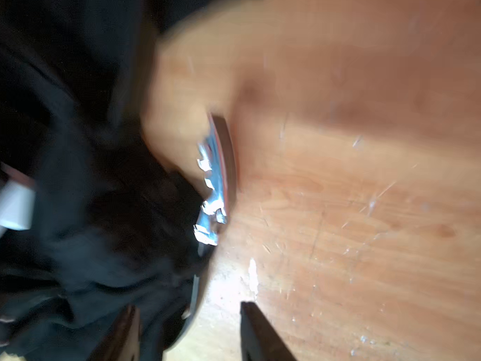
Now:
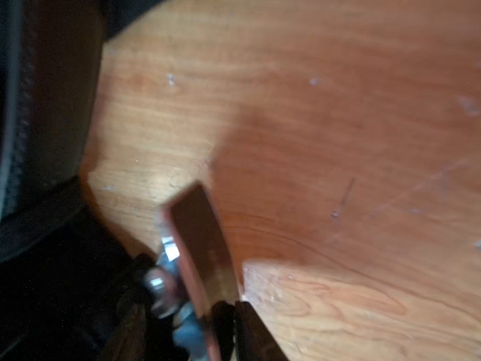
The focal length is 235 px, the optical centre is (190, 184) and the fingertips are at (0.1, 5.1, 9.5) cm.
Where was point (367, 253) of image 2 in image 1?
[298, 156]
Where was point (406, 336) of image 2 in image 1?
[324, 205]
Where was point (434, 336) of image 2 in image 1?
[338, 203]
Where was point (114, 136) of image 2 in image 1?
[159, 100]
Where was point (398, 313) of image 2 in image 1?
[317, 191]
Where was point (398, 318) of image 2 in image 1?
[318, 194]
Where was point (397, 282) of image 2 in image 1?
[315, 172]
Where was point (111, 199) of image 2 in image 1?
[156, 137]
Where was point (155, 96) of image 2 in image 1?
[183, 77]
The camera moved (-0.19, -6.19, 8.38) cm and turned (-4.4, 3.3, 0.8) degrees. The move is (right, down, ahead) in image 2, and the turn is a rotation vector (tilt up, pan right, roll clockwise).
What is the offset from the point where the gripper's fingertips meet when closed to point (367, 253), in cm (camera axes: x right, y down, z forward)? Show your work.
In image 1: (298, 156)
Lens distortion: small
Corrected for the turn = (298, 156) rotated by (4.4, -3.3, -0.8) degrees = (283, 137)
Parallax in y = 137 - 253 = -116 px
Pixels from centre = 137 - 184 = -47 px
Depth = (focal length * move down - pixels from centre * move ahead) / parallax = (235 * (-6.19) - (-47) * 8.38) / (-116) = (-1454.65 - (-393.86)) / (-116) = -1060.79 / (-116) = 9.1 cm
Right of the camera ≈ 6.9 cm
Down from the camera ≈ 2.5 cm
Offset = (right, down, depth) - fingertips = (6.9, 2.5, 9.1) - (0.1, 5.1, 9.5) = (6.8, -2.6, -0.4) cm
If I closed now, would that point be between the fingertips? no
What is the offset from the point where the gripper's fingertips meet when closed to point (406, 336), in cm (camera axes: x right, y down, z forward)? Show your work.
In image 1: (324, 205)
Lens distortion: small
Corrected for the turn = (324, 205) rotated by (4.4, -3.3, -0.8) degrees = (306, 185)
Parallax in y = 185 - 336 = -151 px
Pixels from centre = 185 - 184 = 1 px
Depth = (focal length * move down - pixels from centre * move ahead) / parallax = (235 * (-6.19) - 1 * 8.38) / (-151) = (-1454.65 - 8.38) / (-151) = -1463.03 / (-151) = 9.7 cm
Right of the camera ≈ 8.9 cm
Down from the camera ≈ 5.8 cm
Offset = (right, down, depth) - fingertips = (8.9, 5.8, 9.7) - (0.1, 5.1, 9.5) = (8.8, 0.7, 0.2) cm
If I closed now, would that point be between the fingertips? no
